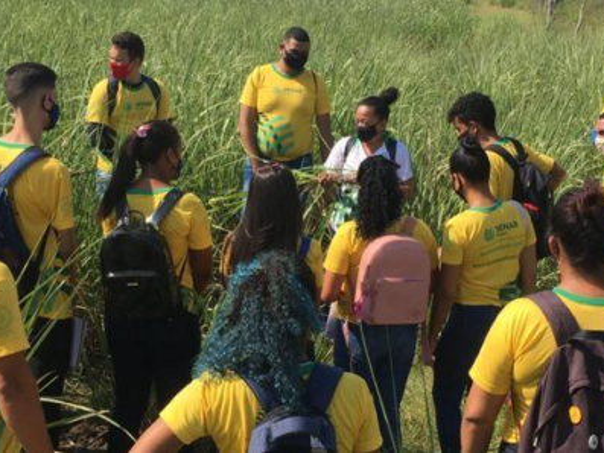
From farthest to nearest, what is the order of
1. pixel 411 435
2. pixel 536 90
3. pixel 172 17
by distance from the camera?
pixel 172 17 > pixel 536 90 > pixel 411 435

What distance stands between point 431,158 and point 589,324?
3730 millimetres

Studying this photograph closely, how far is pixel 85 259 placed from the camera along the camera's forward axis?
16.2 ft

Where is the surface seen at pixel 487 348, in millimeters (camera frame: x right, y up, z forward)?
(482, -318, 2915)

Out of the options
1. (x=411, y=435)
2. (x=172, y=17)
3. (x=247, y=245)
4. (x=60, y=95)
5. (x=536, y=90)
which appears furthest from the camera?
(x=172, y=17)

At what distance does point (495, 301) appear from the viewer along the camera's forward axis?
4.39 meters

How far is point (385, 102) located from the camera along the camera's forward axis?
555cm

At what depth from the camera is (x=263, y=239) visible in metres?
3.76

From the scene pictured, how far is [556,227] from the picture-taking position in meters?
2.89

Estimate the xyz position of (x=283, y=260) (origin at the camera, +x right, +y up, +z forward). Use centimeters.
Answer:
(-4, -8, 267)

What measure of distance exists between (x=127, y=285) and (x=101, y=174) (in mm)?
1540

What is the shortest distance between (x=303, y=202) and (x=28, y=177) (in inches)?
81.7

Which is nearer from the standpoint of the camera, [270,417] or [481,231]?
[270,417]

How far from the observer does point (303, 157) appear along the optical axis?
6.61m

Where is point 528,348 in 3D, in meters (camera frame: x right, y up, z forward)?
(0.57, -0.31, 2.82)

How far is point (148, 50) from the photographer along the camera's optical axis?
9781 millimetres

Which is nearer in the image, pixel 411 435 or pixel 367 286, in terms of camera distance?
pixel 367 286

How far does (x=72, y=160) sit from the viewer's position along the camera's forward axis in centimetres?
550

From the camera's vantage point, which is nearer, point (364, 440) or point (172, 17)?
point (364, 440)

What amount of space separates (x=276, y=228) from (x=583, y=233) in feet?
4.01

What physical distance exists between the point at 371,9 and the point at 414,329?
49.2 ft

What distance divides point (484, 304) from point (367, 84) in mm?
4549

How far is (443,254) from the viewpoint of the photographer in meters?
4.25
